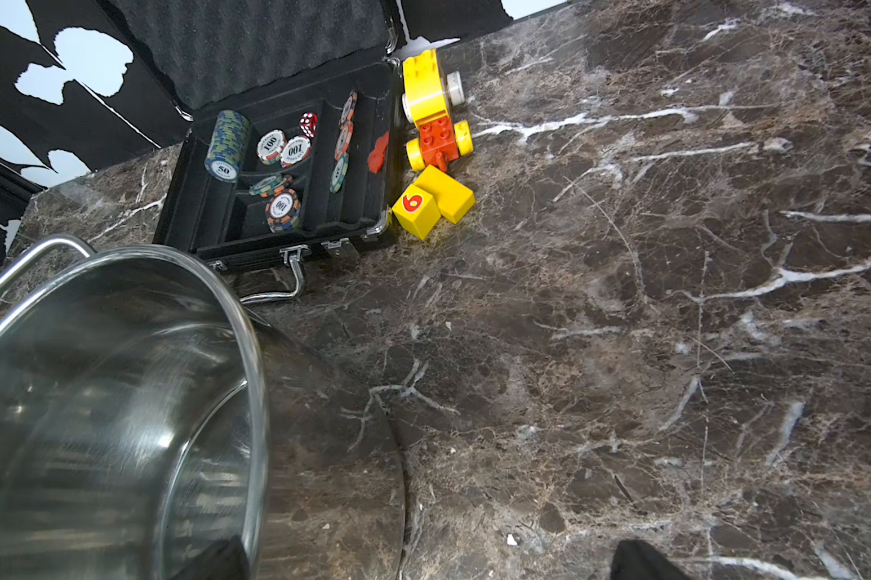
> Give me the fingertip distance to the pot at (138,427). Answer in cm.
31.6cm
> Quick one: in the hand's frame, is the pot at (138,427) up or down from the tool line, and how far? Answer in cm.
11.0cm down
